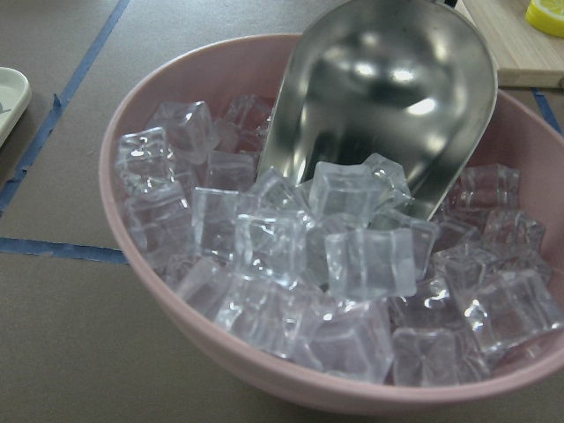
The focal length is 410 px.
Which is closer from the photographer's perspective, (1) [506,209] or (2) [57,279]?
(1) [506,209]

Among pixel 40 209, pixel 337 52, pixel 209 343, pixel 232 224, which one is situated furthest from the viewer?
pixel 40 209

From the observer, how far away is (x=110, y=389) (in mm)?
203

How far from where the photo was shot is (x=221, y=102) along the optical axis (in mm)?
224

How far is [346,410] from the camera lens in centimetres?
14.3

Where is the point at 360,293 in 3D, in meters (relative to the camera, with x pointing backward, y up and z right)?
(-0.158, -0.031, 0.030)

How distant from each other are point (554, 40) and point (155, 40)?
1.237ft

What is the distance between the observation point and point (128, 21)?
1.305 ft

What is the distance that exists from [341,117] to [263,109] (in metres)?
0.047

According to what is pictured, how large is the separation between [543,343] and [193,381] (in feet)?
0.513

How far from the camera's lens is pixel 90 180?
28.0 centimetres

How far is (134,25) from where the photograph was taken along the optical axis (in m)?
0.395

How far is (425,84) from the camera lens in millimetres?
197

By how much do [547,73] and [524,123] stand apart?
0.706ft

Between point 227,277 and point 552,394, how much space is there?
184mm

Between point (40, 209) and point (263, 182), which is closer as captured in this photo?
point (263, 182)

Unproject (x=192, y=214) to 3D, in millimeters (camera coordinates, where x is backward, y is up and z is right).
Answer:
(-177, 0, -39)

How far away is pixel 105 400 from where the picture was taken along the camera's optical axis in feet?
0.656

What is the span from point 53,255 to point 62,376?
0.074 m

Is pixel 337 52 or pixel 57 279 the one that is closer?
pixel 337 52

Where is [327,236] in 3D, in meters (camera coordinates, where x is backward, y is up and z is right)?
(-0.168, -0.009, 0.018)

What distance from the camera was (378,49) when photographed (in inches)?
7.79

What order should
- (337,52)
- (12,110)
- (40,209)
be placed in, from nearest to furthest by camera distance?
(337,52) → (40,209) → (12,110)
